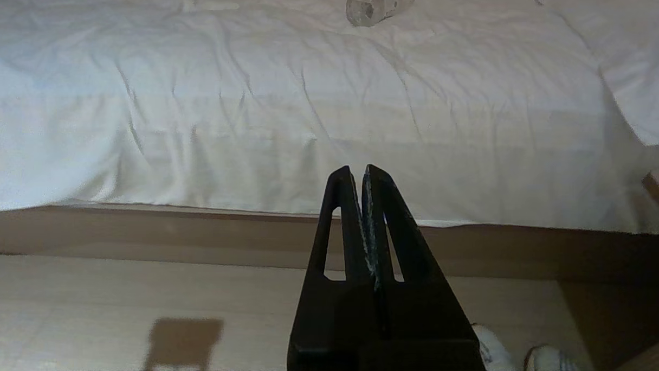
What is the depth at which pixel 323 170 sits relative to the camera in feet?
1.841

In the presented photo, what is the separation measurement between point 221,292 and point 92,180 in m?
0.408

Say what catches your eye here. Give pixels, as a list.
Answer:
- bottle [375, 6]

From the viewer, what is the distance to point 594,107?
47.8cm

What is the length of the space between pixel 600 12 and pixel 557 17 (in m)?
0.081

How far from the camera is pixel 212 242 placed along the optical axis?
875 millimetres

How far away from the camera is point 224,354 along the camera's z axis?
30.40 inches

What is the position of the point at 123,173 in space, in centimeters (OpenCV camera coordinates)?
(-35.6, -2.1, 60.6)

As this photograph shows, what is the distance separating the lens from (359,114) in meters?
0.510

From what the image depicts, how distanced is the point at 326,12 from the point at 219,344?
742mm

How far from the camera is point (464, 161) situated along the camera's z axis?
52.8 centimetres

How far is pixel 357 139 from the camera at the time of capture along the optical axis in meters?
0.523

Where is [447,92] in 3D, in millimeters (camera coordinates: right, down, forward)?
(168, -132, 498)

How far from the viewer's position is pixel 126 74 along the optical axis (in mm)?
535

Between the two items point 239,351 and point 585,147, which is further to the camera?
point 239,351

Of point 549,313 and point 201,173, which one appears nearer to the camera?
point 201,173

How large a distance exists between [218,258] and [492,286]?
2.373 ft
